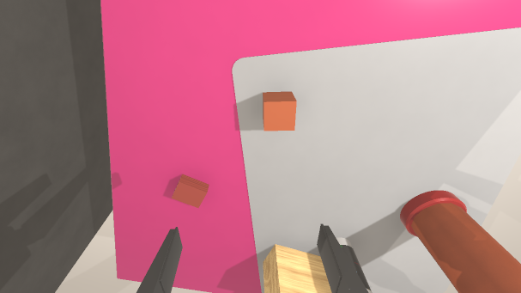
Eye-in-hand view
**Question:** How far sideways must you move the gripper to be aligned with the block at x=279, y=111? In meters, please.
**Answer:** For the block at x=279, y=111: 0.038 meters right.

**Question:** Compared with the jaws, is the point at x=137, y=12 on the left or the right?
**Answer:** Looks like left.

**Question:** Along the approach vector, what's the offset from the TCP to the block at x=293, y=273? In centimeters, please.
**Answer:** 14.6 centimeters in the pointing direction.

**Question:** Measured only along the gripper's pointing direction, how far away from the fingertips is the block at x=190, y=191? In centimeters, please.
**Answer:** The block at x=190, y=191 is 18.3 centimeters ahead.

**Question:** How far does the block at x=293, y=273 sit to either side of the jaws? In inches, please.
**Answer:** Roughly 3.2 inches right for the block at x=293, y=273.

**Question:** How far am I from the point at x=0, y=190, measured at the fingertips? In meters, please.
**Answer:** The gap is 0.356 meters.

